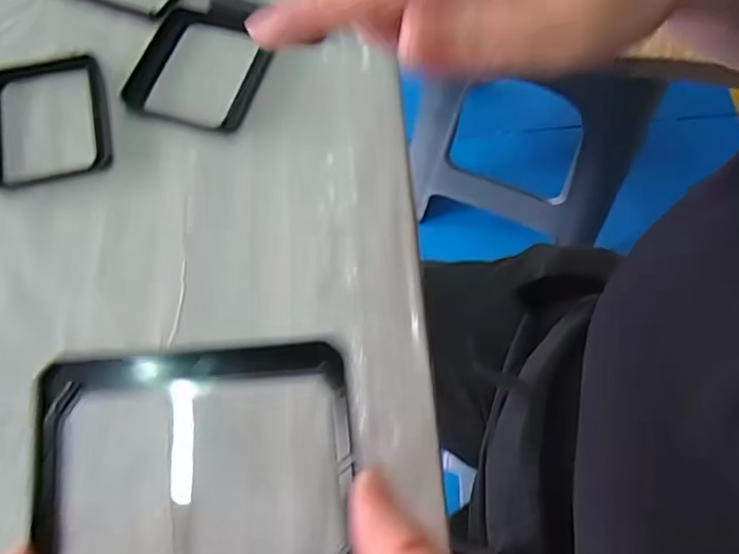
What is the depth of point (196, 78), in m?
0.328
